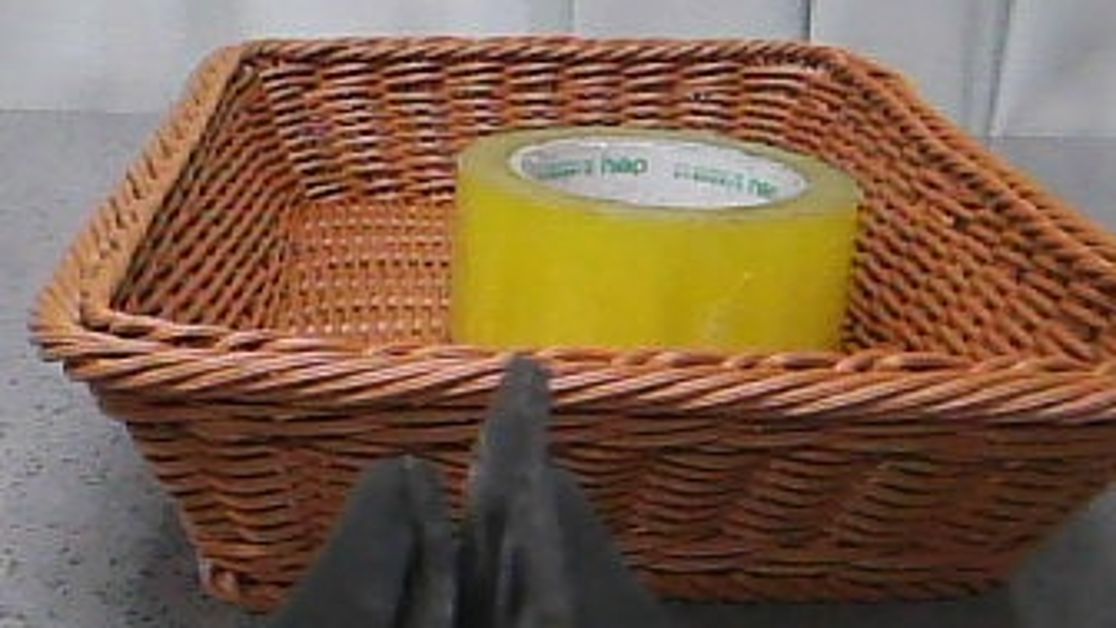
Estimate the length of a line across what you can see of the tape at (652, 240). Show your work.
Physical span ≈ 10.7 cm
Edges: (452, 234), (858, 244)
Apparent span = √((858 - 452)² + (244 - 234)²) = 406 px
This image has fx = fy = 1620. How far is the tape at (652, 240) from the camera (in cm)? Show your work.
Depth = focal length · physical span / apparent span = 1620 · 10.7 / 406 = 42.7 cm
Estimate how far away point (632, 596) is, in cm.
9.7
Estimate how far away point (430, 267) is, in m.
0.545
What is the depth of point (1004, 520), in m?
0.336
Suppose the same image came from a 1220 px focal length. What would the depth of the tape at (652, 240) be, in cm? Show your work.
Depth = focal length · physical span / apparent span = 1220 · 10.7 / 406 = 32.2 cm
